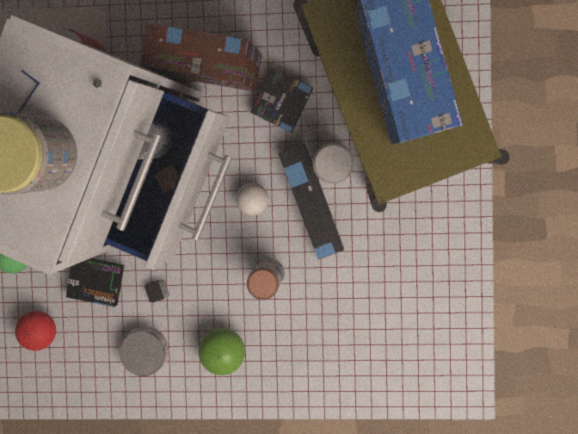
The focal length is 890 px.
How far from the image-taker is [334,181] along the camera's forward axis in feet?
4.687

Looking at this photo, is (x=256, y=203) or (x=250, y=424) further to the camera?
(x=250, y=424)

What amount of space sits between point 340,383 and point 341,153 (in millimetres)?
425

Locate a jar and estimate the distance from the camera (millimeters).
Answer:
[20, 153], 933 millimeters

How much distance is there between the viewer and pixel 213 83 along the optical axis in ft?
5.003

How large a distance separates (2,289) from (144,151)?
1.710 feet

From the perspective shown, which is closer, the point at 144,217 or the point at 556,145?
the point at 144,217

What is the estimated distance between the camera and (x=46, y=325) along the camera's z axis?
1553 millimetres

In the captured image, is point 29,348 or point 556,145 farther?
point 556,145

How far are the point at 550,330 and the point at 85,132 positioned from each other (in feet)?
5.139

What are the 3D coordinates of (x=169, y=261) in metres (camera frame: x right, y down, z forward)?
(-0.213, 0.079, 1.582)

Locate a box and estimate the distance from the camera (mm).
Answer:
(408, 67), 846 mm

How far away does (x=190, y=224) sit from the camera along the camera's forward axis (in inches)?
61.99

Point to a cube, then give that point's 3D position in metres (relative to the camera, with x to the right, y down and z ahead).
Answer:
(168, 177), at (-0.185, -0.060, 1.355)

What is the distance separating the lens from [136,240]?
1.350 m

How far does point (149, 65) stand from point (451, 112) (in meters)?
0.638

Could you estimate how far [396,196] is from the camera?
1060mm

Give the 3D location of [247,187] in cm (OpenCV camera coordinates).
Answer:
(-7.2, -5.1, 151.6)

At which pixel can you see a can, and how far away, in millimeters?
(144,350), 1562 millimeters

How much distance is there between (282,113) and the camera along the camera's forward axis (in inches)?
59.84

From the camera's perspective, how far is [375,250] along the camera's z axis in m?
1.554
